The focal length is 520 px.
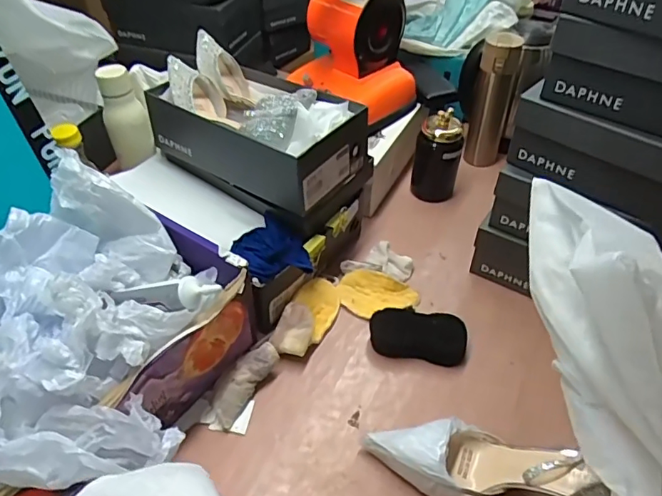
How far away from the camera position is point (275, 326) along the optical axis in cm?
72.4

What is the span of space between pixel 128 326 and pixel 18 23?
58.7 centimetres

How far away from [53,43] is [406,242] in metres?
0.714

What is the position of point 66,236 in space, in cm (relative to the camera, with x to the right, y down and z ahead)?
(-30.1, -1.3, 59.6)

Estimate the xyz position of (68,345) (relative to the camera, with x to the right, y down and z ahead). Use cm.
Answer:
(-25.9, 9.7, 51.7)

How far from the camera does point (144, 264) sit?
2.096 ft

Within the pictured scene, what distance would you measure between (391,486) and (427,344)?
18.7cm

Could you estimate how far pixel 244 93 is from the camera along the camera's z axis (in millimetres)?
825

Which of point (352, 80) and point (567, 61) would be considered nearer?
point (567, 61)

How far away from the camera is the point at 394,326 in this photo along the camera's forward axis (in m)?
0.704

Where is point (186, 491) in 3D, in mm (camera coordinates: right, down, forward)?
(-108, 182, 392)

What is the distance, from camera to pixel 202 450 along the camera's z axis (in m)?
0.605

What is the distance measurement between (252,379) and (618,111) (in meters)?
0.521

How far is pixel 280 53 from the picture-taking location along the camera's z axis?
4.592ft

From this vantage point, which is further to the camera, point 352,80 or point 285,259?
point 352,80

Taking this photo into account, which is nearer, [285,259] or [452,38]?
[285,259]

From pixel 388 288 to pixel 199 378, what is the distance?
0.294m

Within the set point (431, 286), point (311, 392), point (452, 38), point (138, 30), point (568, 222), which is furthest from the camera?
point (138, 30)

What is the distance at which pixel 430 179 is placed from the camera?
2.932 ft

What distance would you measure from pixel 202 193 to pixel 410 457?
477 millimetres

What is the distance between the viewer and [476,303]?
2.510 feet

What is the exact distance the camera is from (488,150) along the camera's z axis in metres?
1.075

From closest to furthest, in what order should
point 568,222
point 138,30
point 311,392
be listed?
point 568,222
point 311,392
point 138,30
